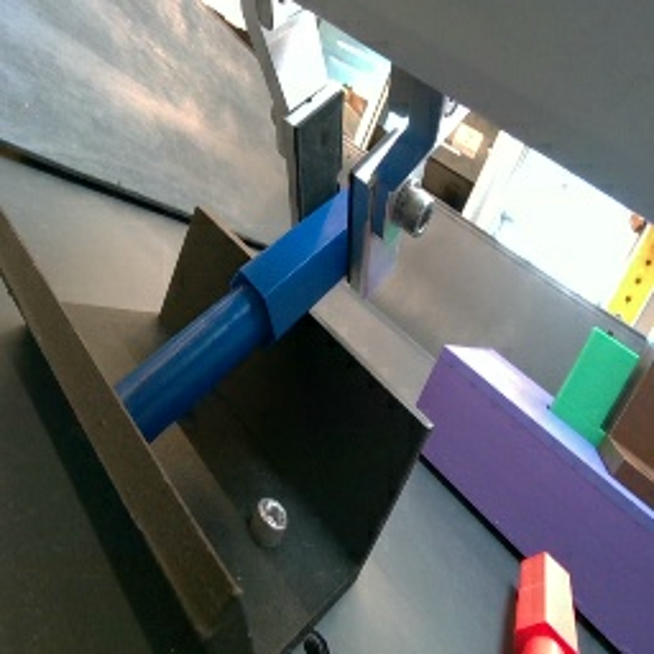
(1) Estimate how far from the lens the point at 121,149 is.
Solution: 304 mm
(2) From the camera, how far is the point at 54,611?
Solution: 78 mm
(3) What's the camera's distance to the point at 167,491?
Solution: 62 mm
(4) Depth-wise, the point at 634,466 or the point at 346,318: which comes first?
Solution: the point at 634,466
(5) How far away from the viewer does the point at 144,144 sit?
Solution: 323 mm
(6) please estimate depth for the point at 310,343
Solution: 139 mm
